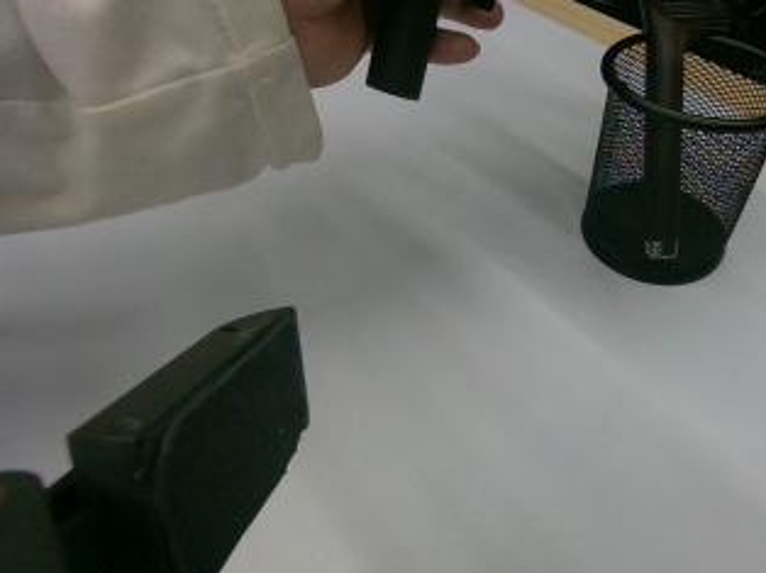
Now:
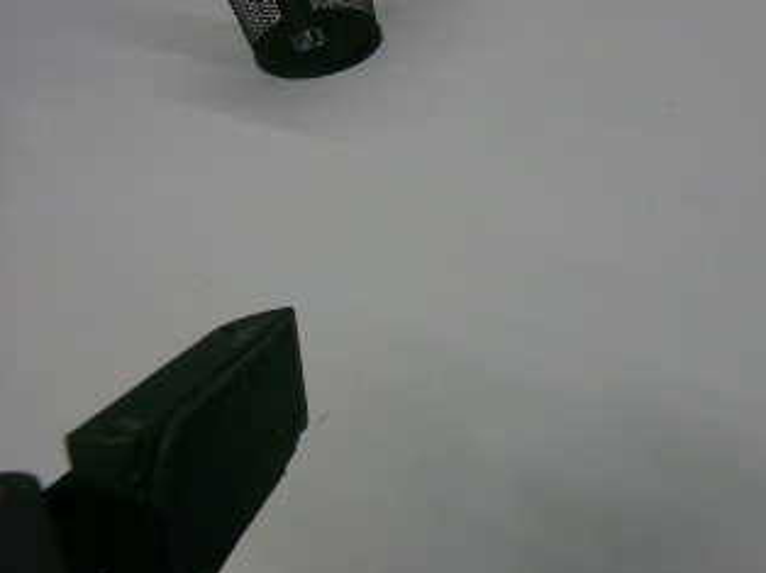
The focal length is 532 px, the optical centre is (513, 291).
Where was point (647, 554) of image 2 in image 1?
out of view
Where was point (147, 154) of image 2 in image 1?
[459, 330]
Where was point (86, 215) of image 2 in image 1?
[392, 402]
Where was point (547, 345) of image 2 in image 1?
out of view
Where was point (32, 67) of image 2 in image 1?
[354, 151]
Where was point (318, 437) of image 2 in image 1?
out of view
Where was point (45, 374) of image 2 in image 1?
out of view
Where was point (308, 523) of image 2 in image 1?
out of view
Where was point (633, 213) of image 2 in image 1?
out of view
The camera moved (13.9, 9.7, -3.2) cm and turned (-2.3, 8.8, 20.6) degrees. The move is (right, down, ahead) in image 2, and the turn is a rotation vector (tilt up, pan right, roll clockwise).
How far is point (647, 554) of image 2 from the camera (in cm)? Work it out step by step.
Match in image 1: out of view, so can't triangulate
Depth by eye ~ 14.5 cm
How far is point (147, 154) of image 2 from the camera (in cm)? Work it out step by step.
Match in image 1: (459, 330)
Lens distortion: small
With the camera's turn undone = (459, 330) rotated by (2.3, -8.8, -20.6) degrees = (391, 341)
Parallax in x = 391 - 147 = 244 px
Pixels from centre = 391 - 513 = -122 px
Depth = (focal length * move right - pixels from centre * move ahead) / parallax = (532 * 13.9 - (-122) * (-3.2)) / 244 = (7394.8 - 390.4) / 244 = 7004.4 / 244 = 28.7 cm
